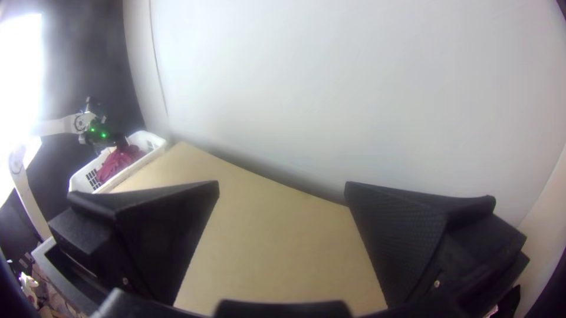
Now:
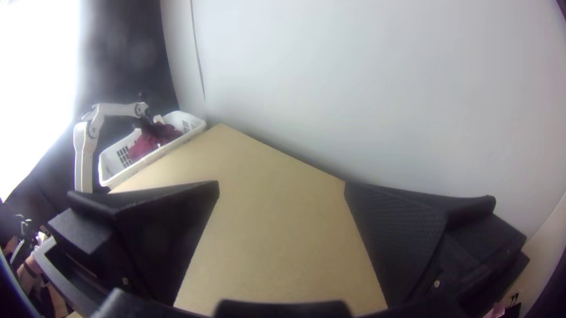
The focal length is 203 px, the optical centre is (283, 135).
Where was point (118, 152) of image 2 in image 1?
[87, 175]
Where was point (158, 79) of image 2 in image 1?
[124, 99]
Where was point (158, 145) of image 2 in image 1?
[123, 166]
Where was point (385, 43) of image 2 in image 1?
[337, 47]
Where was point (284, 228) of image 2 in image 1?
[245, 246]
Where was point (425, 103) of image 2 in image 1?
[385, 106]
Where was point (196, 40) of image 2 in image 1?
[157, 58]
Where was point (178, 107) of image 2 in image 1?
[144, 125]
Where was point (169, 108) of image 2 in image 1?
[134, 127]
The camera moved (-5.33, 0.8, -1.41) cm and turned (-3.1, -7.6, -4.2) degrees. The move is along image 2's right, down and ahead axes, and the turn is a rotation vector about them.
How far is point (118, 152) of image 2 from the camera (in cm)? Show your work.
In image 1: (87, 175)
Lens distortion: too large to triangulate
Depth ≈ 83.4 cm
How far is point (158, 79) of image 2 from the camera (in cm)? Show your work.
In image 1: (124, 99)
Lens distortion: too large to triangulate
Depth ≈ 139.1 cm
